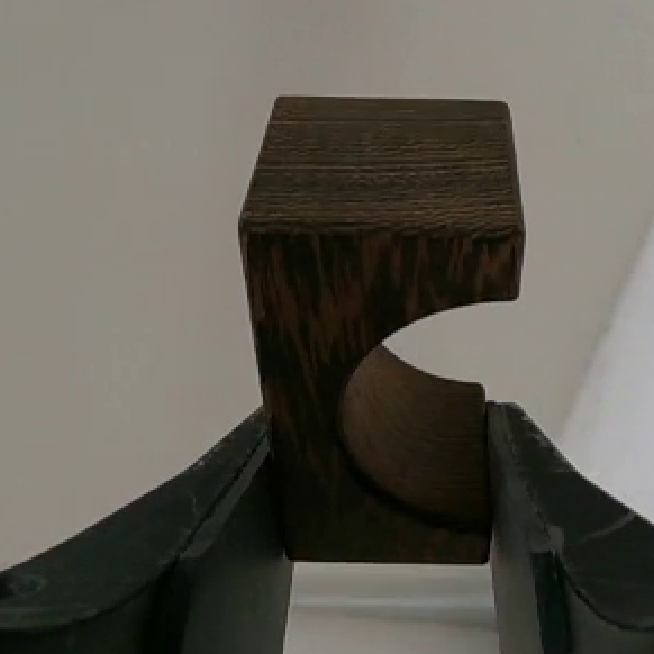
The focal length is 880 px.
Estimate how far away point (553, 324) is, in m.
0.646
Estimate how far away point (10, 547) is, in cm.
68.2
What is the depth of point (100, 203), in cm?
53.6
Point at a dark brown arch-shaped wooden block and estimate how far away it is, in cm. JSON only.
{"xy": [380, 221], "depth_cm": 9.1}
